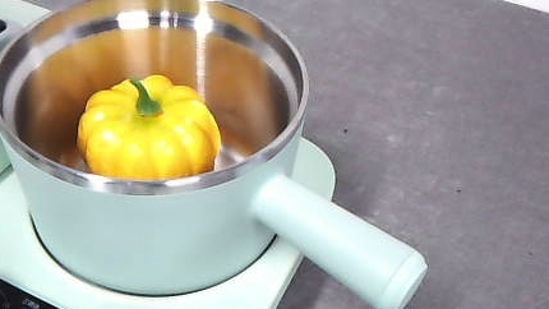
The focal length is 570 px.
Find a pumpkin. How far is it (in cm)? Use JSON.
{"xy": [147, 130], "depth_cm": 31.8}
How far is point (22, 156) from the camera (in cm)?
25.7
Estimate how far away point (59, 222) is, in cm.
28.1
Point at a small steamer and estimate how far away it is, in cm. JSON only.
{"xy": [160, 218], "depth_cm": 25.9}
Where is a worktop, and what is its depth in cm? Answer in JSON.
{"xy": [533, 157], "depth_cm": 47.6}
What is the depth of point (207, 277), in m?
0.305
